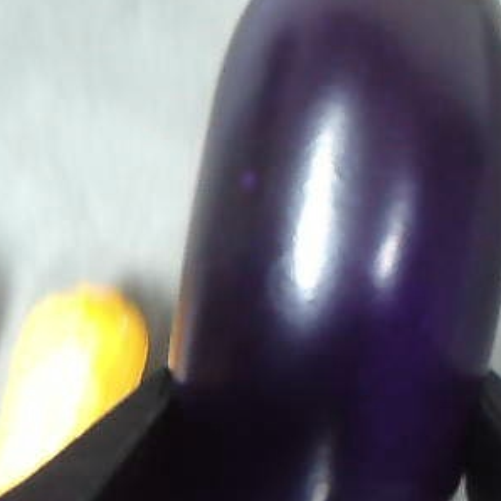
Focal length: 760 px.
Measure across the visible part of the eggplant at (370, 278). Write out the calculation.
Real span ≈ 4.1 cm
Opposite edges: (186, 249), (500, 299)
Span in the image = √((500 − 186)² + (299 − 249)²) = 318 px
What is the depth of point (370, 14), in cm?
8.9
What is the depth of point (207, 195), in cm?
9.8
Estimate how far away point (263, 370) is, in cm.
8.8
